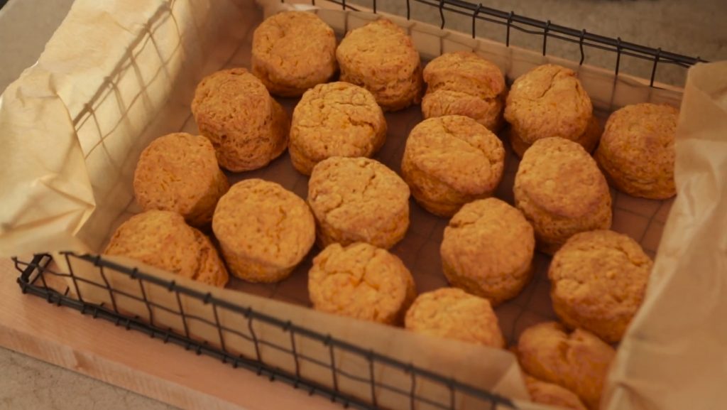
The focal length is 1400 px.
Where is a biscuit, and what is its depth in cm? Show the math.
Pixel: (169, 246)
Edge pixels: (116, 229), (227, 272)
Span in the image = √((227 − 116)² + (272 − 229)²) = 119 px
Real span ≈ 6.0 cm
Depth = focal length × real span / span in the image = 1400 × 6.0 / 119 = 70.6 cm
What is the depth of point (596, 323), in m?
0.682
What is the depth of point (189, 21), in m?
0.827
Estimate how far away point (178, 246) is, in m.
0.706
